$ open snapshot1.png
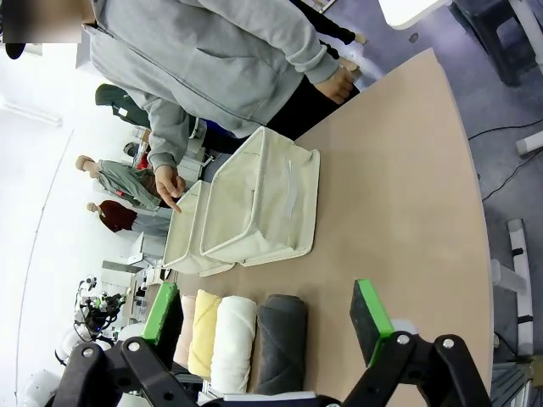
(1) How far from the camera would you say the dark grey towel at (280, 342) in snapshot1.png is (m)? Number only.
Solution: 0.45
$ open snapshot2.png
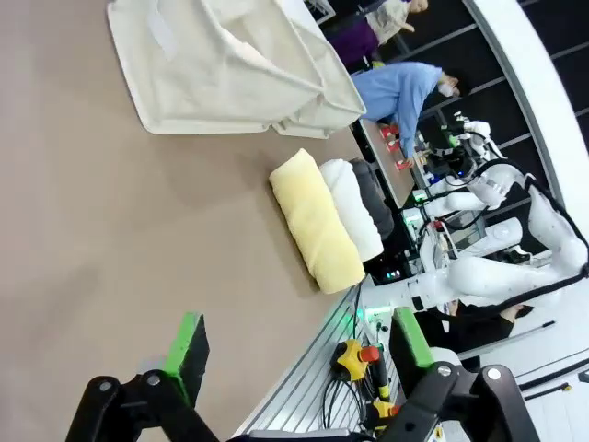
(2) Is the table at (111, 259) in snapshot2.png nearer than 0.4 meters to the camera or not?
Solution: yes
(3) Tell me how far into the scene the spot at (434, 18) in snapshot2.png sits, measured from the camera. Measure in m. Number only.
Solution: 3.59
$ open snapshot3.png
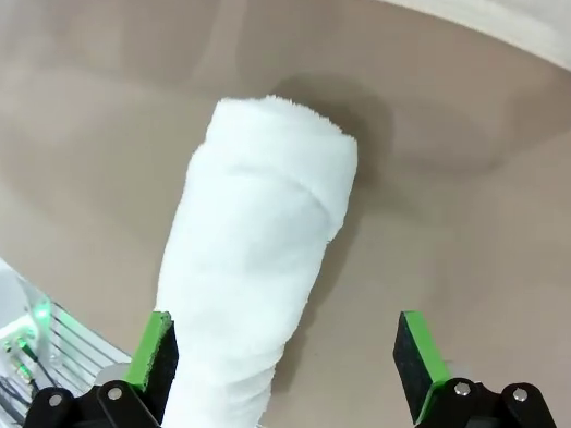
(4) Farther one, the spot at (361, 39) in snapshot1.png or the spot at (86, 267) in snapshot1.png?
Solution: spot at (86, 267) in snapshot1.png
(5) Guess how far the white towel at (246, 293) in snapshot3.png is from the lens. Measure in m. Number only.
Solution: 0.18
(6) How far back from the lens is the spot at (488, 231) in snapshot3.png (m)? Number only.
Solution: 0.20
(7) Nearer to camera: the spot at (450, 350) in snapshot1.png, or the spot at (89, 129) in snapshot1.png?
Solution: spot at (450, 350) in snapshot1.png
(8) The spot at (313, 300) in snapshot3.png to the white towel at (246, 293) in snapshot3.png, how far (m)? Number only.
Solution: 0.08
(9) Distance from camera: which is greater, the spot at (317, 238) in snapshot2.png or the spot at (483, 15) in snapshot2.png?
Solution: spot at (483, 15) in snapshot2.png
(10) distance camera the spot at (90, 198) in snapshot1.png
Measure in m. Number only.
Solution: 5.13
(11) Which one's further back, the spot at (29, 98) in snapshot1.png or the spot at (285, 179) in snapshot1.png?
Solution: spot at (29, 98) in snapshot1.png
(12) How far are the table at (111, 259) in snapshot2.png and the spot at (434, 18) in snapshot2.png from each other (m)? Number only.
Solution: 4.82
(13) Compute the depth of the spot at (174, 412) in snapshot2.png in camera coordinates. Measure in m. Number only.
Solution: 0.08
